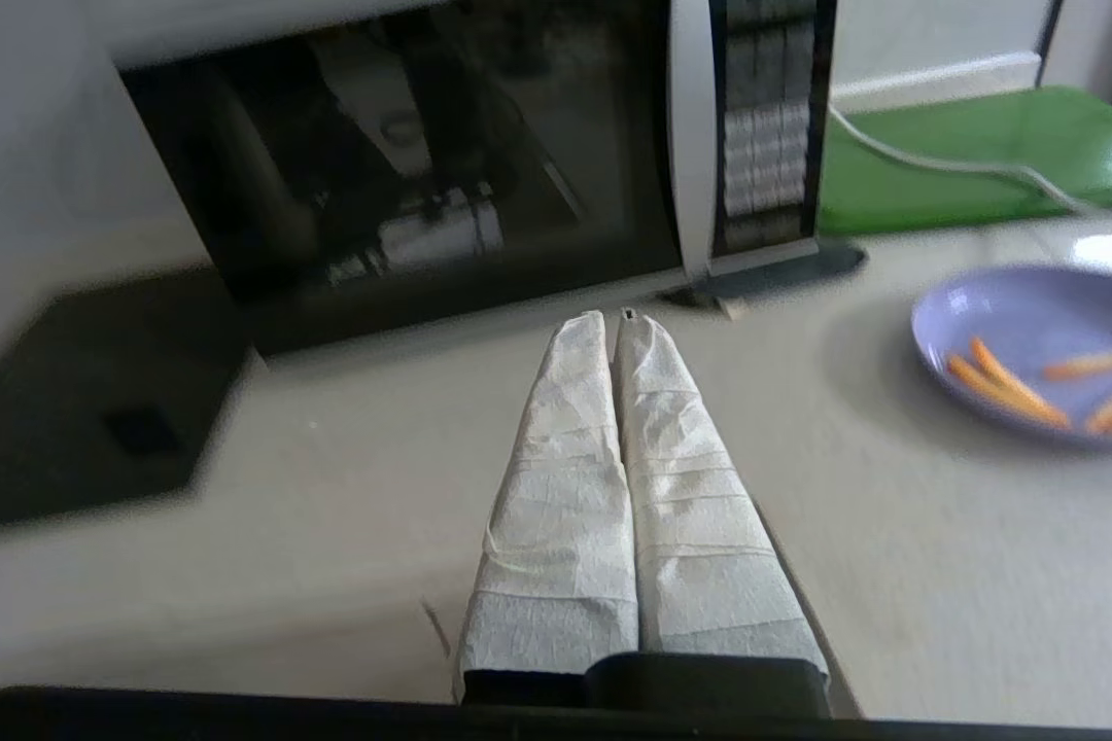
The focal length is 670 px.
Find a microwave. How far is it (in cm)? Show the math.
Position in the image: (445, 161)
Edges: (171, 178), (818, 178)
Size in the image = 818 - 171 = 647 px
True size ≈ 48.5 cm
Depth = focal length * true size / size in the image = 670 * 48.5 / 647 = 50.2 cm
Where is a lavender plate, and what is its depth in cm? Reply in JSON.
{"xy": [1049, 315], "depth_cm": 49.5}
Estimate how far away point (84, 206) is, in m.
0.862
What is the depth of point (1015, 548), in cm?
35.4
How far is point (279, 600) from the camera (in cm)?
40.1
